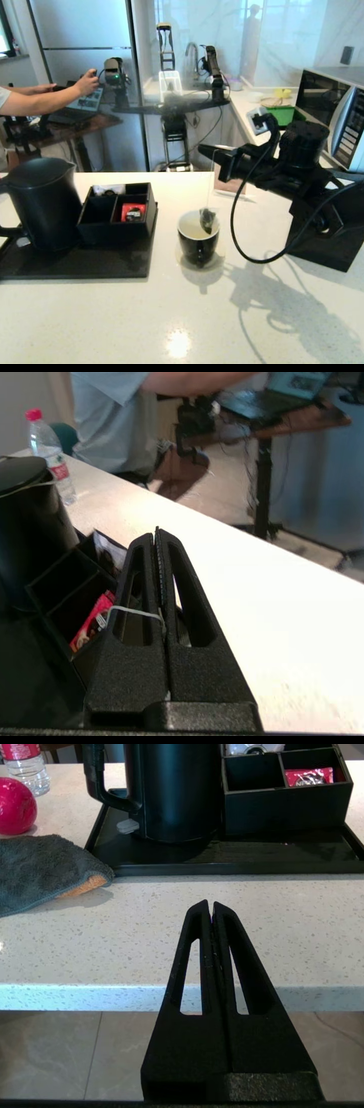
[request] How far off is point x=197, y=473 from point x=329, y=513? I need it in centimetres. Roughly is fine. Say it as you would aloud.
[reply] Sixty-seven centimetres
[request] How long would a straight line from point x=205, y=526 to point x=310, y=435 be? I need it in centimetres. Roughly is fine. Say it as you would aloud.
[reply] One hundred twenty-two centimetres
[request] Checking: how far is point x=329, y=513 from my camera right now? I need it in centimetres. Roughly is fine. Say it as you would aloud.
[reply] One hundred sixty-seven centimetres
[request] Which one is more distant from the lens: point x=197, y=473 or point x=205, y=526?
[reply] Point x=197, y=473
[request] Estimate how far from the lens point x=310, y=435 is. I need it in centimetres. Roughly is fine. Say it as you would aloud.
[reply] One hundred fifty-six centimetres
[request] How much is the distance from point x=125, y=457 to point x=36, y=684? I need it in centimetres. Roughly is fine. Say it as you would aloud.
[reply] One hundred one centimetres
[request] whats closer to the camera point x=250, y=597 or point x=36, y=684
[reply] Point x=36, y=684
